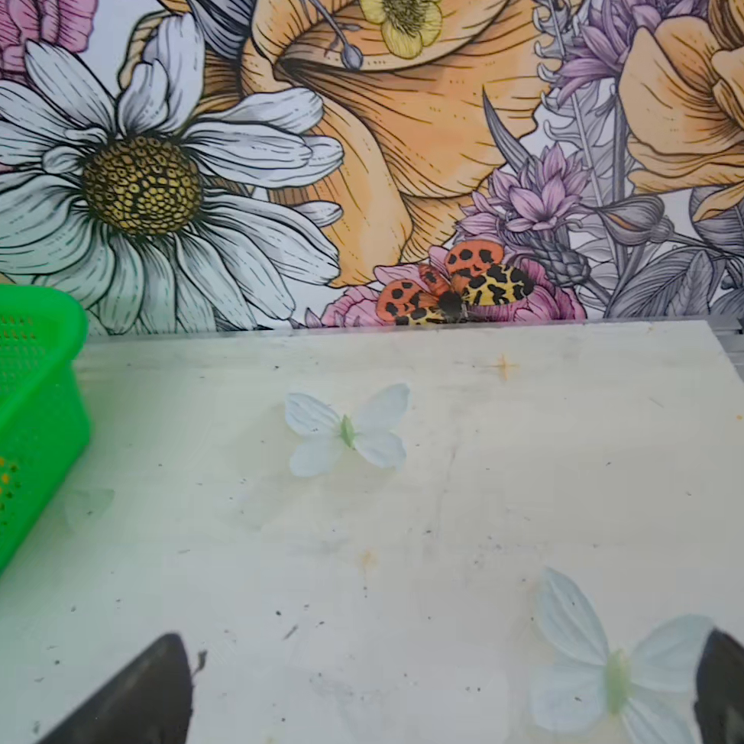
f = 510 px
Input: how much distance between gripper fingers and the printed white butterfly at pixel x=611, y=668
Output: The printed white butterfly at pixel x=611, y=668 is 23.9 centimeters away.
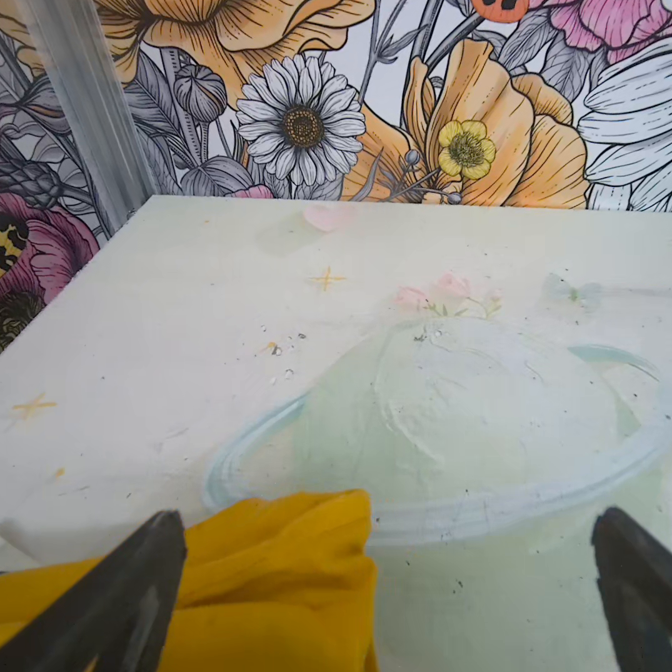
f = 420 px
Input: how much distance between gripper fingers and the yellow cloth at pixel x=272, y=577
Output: The yellow cloth at pixel x=272, y=577 is 5.1 centimeters away.
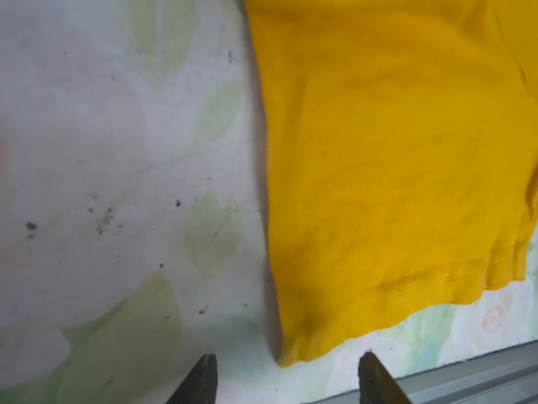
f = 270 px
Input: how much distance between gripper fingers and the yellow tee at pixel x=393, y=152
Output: The yellow tee at pixel x=393, y=152 is 9.0 centimeters away.
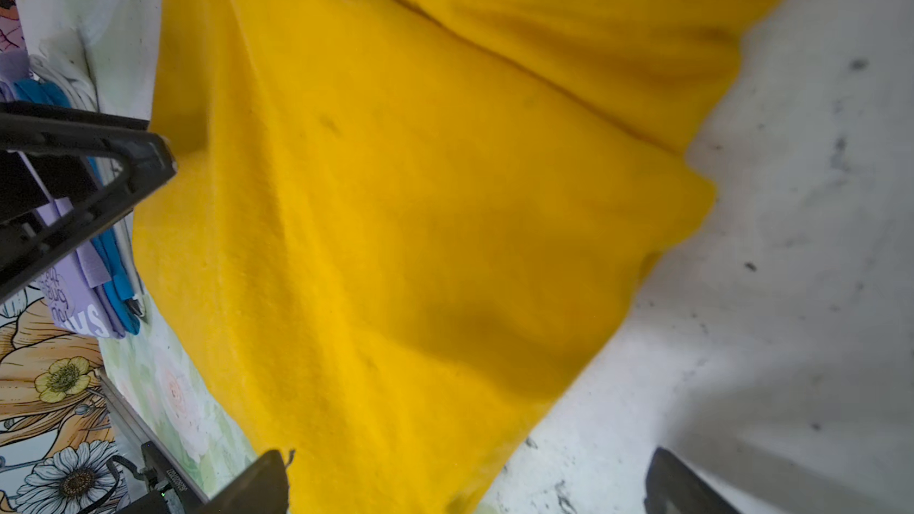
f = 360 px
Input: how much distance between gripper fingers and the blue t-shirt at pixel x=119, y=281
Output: The blue t-shirt at pixel x=119, y=281 is 40.1 centimeters away.
